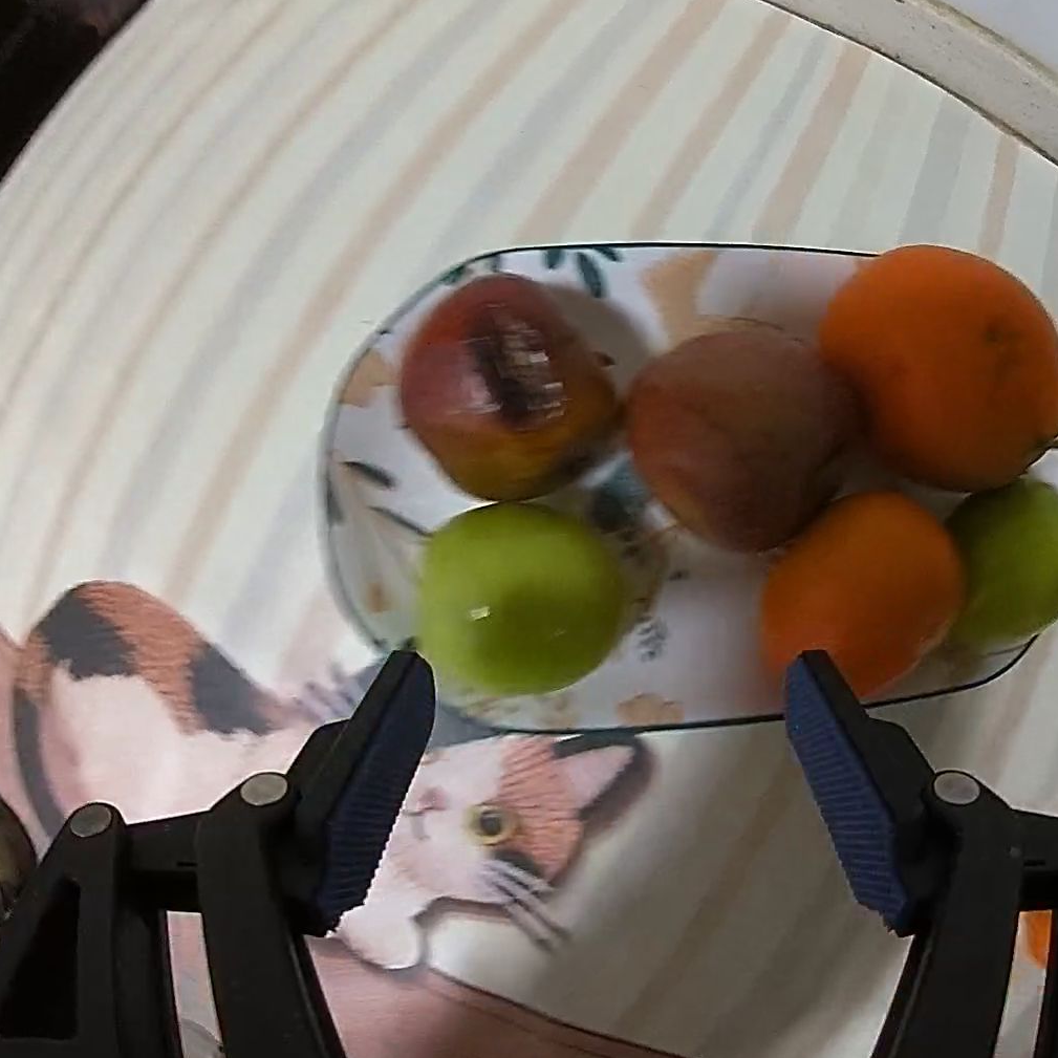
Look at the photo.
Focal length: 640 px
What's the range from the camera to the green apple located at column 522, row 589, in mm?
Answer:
159 mm
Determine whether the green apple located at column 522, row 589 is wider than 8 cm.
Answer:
no
